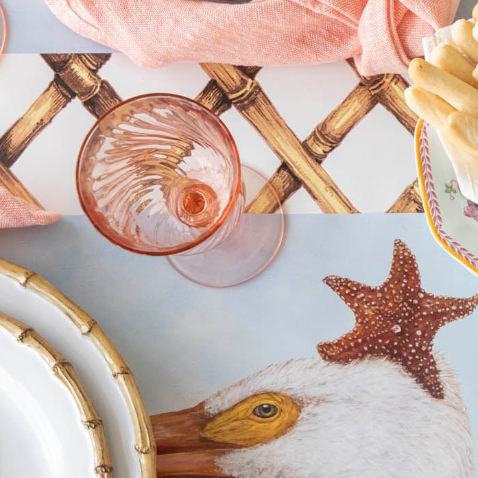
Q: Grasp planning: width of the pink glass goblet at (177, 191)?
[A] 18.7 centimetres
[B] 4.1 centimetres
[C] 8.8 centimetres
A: C
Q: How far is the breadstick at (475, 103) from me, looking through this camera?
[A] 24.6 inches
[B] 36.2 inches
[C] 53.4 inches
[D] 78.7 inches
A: A
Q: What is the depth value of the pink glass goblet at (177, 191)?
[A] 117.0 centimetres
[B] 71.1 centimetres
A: B
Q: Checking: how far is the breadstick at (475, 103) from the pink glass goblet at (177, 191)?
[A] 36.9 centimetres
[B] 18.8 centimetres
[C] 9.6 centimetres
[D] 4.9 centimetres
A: B
